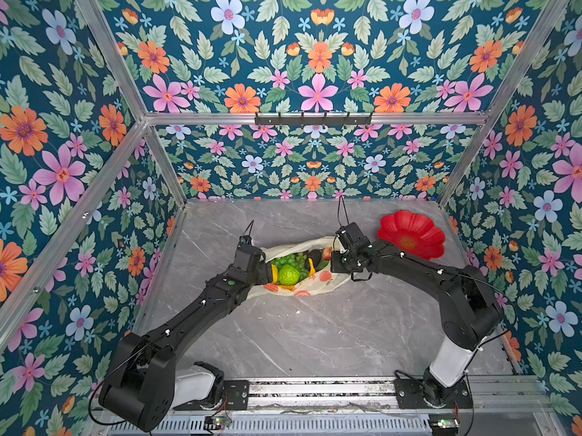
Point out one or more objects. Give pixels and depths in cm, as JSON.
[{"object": "black hook rail", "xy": [302, 120], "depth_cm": 94.4}]
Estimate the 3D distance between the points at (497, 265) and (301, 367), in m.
0.75
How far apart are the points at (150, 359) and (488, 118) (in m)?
1.16
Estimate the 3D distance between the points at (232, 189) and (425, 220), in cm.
83.0
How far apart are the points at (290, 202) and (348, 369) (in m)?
0.71
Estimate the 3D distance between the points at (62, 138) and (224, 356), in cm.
71.9
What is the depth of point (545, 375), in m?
0.76
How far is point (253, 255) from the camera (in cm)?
67.9
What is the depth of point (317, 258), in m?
1.00
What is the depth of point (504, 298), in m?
0.92
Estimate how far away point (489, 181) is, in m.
0.98
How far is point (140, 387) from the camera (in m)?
0.41
